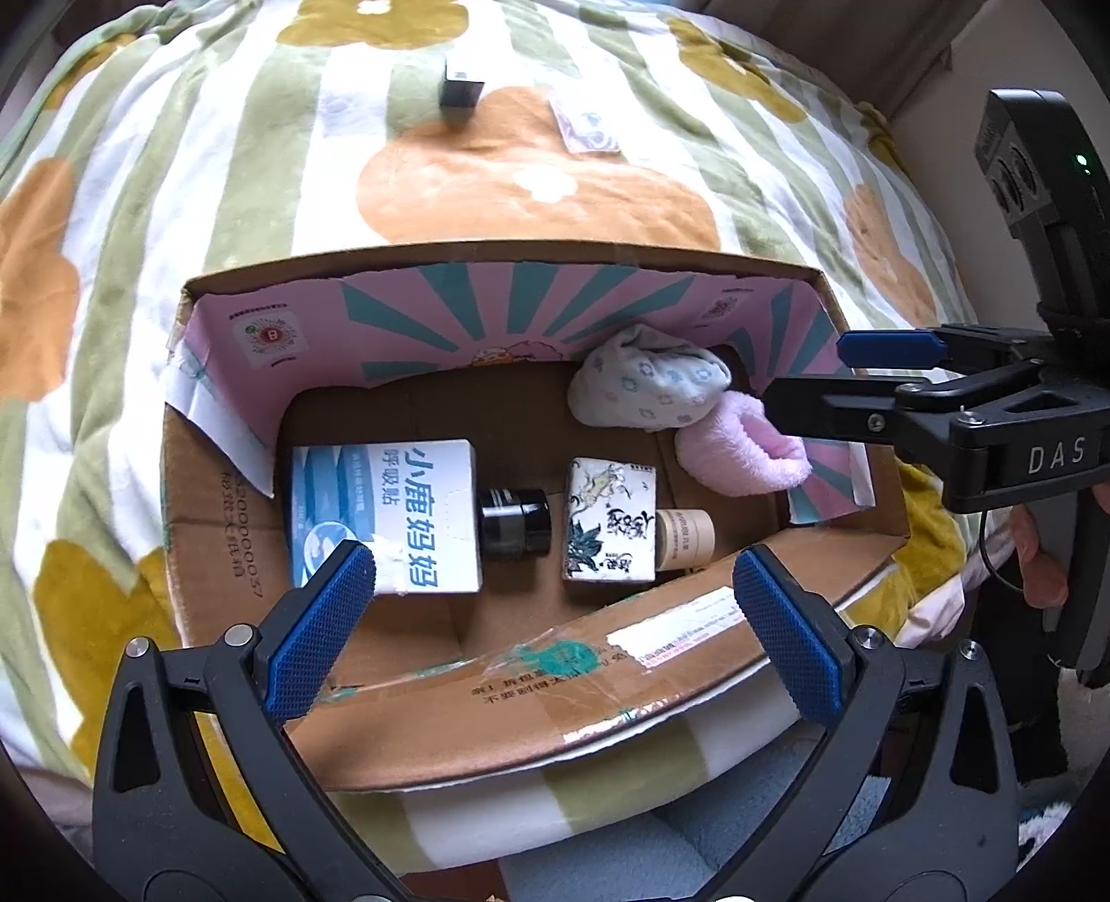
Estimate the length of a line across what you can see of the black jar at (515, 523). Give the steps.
Actual span ≈ 3.2 cm
Edge pixels: (514, 490), (517, 558)
Span in pixels = √((517 - 514)² + (558 - 490)²) = 68 px
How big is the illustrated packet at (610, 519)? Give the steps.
Actual span ≈ 6.3 cm
Edge pixels: (608, 583), (613, 461)
Span in pixels = √((613 - 608)² + (583 - 461)²) = 122 px
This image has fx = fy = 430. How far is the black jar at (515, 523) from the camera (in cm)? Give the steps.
Depth = focal length × actual span / span in pixels = 430 × 3.2 / 68 = 20.2 cm
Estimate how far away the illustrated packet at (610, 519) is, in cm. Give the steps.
Depth = focal length × actual span / span in pixels = 430 × 6.3 / 122 = 22.2 cm
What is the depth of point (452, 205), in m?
0.263
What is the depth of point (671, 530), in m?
0.214
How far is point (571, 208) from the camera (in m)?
0.283
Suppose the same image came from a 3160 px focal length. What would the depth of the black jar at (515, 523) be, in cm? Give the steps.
Depth = focal length × actual span / span in pixels = 3160 × 3.2 / 68 = 148.7 cm
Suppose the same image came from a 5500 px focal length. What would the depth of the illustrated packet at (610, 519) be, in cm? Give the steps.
Depth = focal length × actual span / span in pixels = 5500 × 6.3 / 122 = 284.0 cm
